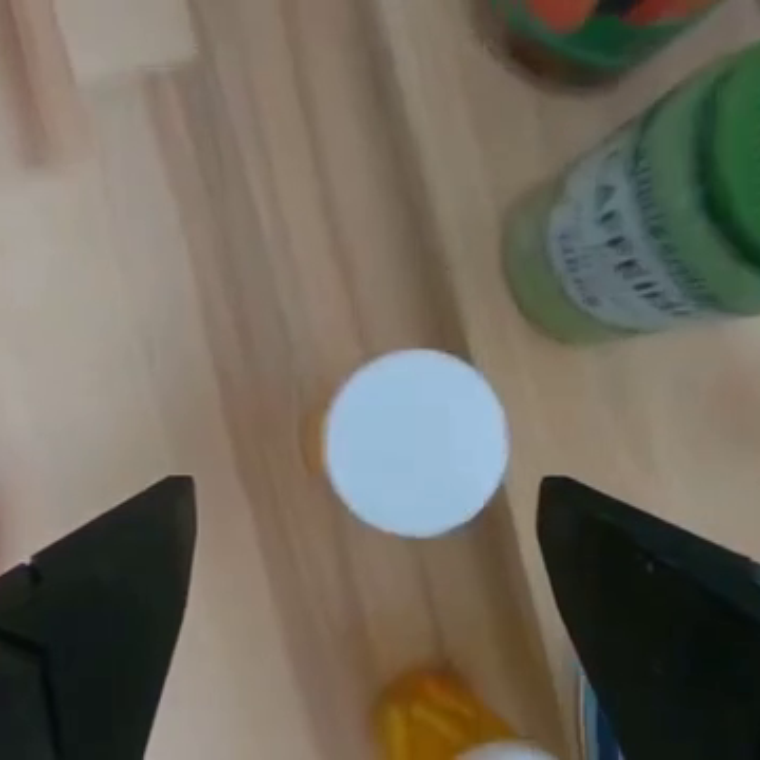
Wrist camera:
Prompt: How far sideways, vertically and forward or back is the tall green bottle from the tool tip in centimeters? Reply in plain English.
Response: 5.9 centimetres to the right, 4.5 centimetres up and 1.3 centimetres forward in the gripper frame.

Prompt: left or right for the white cap
Reply in plain English.
Response: For the white cap, it's right.

Prompt: distance from camera to the white cap in centimeters? Reply in plain English.
Response: Roughly 16.1 centimetres from the viewpoint.

